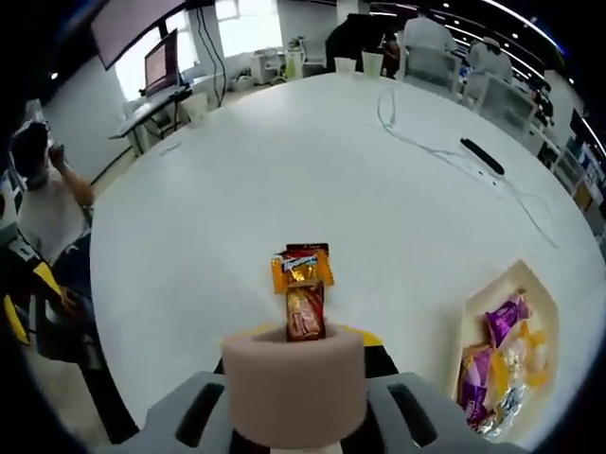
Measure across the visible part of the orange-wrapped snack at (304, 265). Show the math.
True span ≈ 4.0 cm
Edge pixels: (272, 271), (328, 262)
Span in pixels = √((328 − 272)² + (271 − 262)²) = 57 px
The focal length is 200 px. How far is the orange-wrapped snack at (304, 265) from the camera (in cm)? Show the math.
Depth = focal length × true span ÷ span in pixels = 200 × 4.0 ÷ 57 = 14.0 cm
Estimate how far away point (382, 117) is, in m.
0.352
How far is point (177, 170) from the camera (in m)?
0.297
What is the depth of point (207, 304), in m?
0.160
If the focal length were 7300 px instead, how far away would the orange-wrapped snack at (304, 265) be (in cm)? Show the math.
Depth = focal length × true span ÷ span in pixels = 7300 × 4.0 ÷ 57 = 512.3 cm
